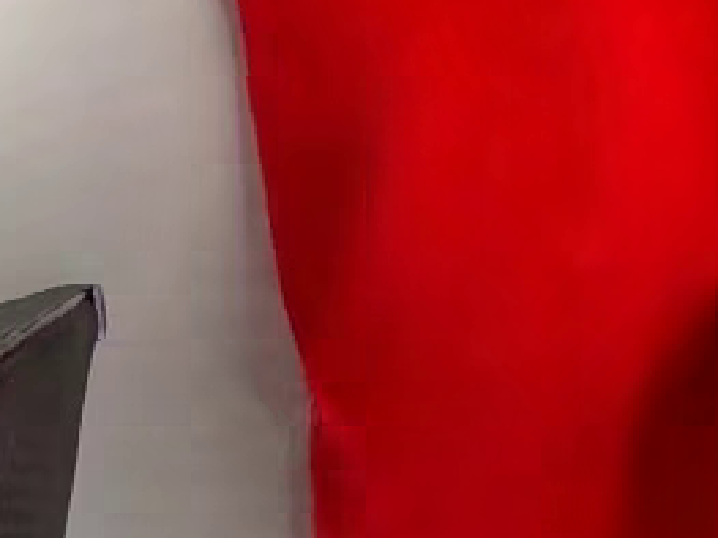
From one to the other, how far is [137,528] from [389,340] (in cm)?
3.0

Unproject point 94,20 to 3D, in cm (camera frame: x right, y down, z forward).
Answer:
(-2.7, -2.6, 10.9)

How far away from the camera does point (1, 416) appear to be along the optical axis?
0.08 m

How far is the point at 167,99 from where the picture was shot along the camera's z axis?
108 millimetres

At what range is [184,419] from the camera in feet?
0.33

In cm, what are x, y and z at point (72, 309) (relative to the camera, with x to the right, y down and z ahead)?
(-2.6, 0.4, 9.8)

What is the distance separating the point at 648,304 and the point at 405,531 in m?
0.03

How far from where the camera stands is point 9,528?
76mm

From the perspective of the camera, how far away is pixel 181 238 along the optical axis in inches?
4.15

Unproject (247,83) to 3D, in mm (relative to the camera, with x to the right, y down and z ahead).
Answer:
(-11, -19, 106)

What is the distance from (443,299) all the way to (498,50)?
0.03 metres

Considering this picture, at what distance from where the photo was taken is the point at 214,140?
107 millimetres

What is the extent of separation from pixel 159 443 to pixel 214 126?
31 mm

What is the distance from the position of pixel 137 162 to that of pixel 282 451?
3.2 cm

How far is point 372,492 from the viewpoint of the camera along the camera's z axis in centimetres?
9.4

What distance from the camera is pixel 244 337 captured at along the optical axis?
10.3 cm

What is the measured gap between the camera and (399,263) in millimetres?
97
